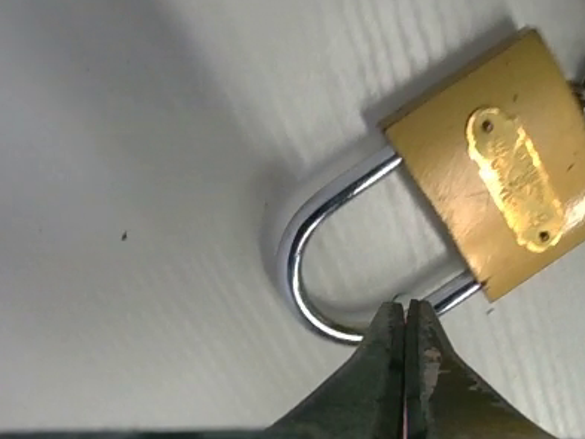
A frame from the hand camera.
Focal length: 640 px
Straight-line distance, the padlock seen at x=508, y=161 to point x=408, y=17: 4.8 cm.
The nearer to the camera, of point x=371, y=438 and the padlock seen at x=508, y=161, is point x=371, y=438.
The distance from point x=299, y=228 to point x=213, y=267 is 2.7 cm.
